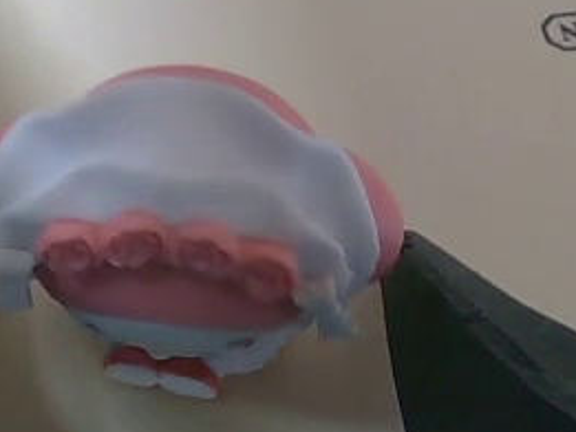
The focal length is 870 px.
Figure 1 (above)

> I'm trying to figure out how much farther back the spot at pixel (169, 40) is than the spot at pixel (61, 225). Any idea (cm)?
7.4 centimetres
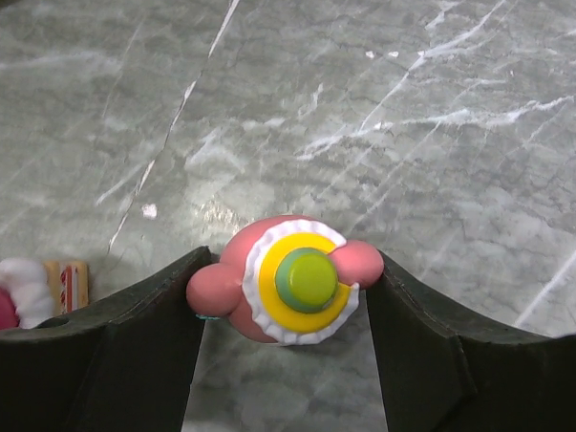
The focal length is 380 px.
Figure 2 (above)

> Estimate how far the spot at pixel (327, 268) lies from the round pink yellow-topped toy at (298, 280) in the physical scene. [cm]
0.8 centimetres
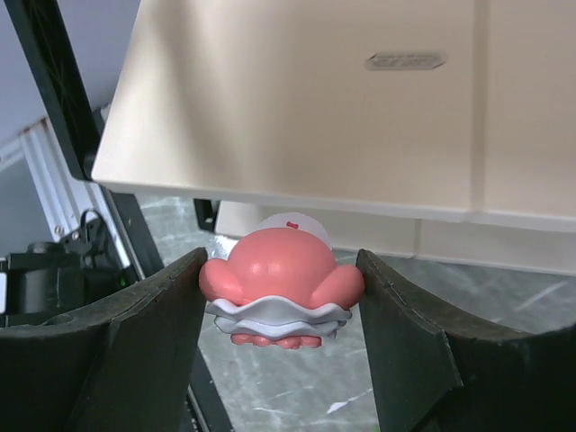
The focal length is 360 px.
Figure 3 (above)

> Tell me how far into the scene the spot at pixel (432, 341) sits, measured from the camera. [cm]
6.6 centimetres
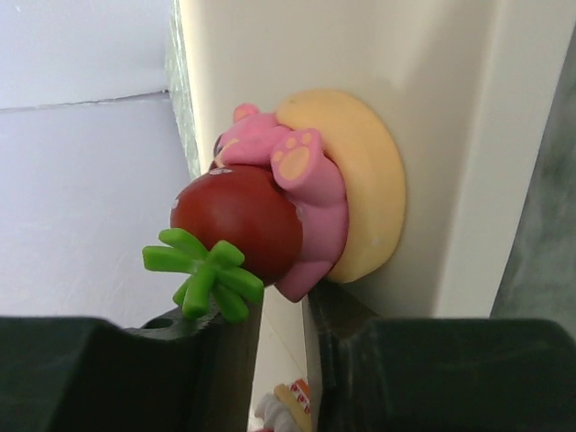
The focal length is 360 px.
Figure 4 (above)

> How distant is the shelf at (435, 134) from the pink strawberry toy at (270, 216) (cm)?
4.1 centimetres
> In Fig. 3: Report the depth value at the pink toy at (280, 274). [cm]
11.5 centimetres
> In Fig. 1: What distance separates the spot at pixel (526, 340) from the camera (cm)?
9.8 centimetres
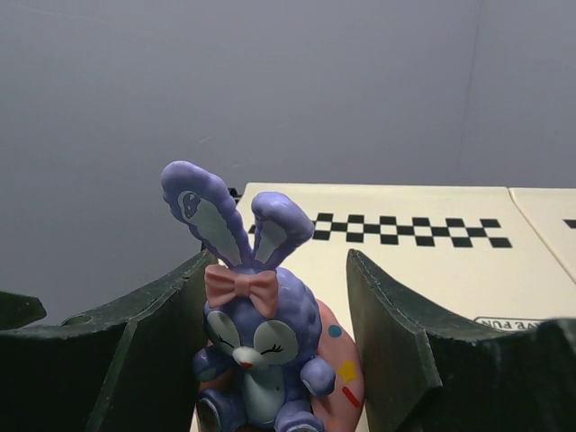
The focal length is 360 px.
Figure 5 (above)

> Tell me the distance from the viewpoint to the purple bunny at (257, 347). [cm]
9.6 centimetres
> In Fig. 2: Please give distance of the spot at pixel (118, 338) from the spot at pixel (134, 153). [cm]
10.6 centimetres
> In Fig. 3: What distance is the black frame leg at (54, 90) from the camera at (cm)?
20.5 centimetres
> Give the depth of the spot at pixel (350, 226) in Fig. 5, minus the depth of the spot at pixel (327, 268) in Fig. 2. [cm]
16.8 centimetres
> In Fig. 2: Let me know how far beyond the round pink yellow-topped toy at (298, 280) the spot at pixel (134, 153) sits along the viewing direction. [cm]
6.5 centimetres
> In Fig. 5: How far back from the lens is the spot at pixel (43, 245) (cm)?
41.5 centimetres
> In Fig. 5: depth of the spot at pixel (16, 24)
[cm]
32.5 centimetres
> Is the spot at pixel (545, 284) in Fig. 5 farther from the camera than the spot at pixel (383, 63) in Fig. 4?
yes
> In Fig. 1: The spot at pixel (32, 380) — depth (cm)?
14.1 centimetres
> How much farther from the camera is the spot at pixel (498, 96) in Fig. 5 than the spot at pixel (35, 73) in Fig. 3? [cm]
35.8 centimetres
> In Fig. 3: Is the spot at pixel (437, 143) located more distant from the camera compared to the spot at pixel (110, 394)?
yes
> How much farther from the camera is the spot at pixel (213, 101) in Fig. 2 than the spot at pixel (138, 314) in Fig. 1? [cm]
5.7 centimetres
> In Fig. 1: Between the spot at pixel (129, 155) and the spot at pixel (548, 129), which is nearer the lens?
the spot at pixel (129, 155)
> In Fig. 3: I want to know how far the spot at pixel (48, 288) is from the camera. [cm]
32.6 centimetres
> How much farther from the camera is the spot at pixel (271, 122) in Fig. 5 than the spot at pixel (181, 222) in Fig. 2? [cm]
30.4 centimetres
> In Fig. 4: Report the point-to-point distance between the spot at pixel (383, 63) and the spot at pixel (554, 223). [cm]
5.7 centimetres
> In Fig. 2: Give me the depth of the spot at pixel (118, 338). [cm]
7.6 centimetres
